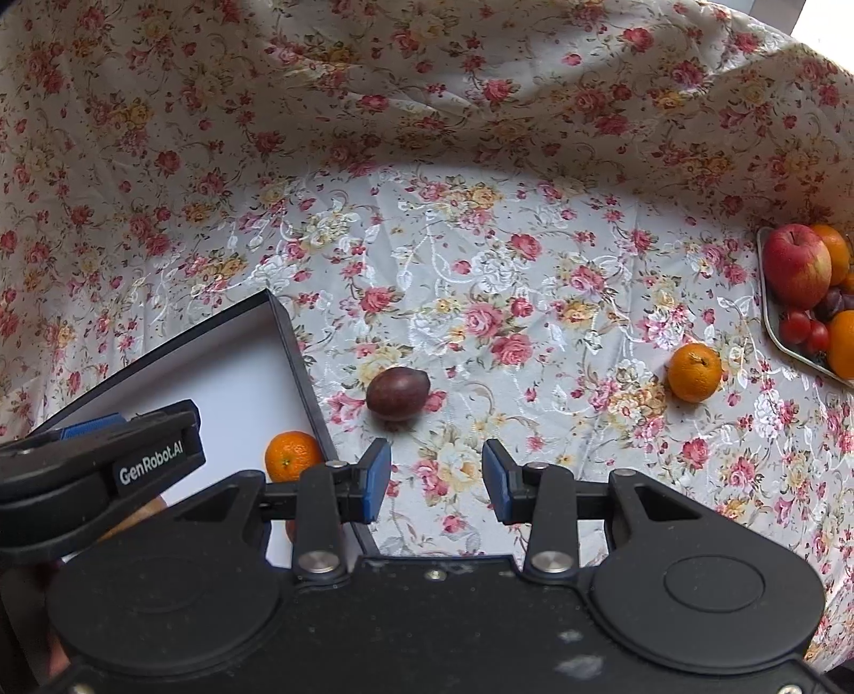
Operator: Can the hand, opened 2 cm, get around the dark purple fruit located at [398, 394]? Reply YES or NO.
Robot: NO
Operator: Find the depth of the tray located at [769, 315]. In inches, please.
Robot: Approximately 10.7 in
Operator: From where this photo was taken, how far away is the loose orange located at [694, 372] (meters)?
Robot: Approximately 0.233 m
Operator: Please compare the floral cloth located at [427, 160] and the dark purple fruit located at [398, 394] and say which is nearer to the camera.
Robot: The dark purple fruit
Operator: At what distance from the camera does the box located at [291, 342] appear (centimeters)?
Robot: Approximately 25.8 cm
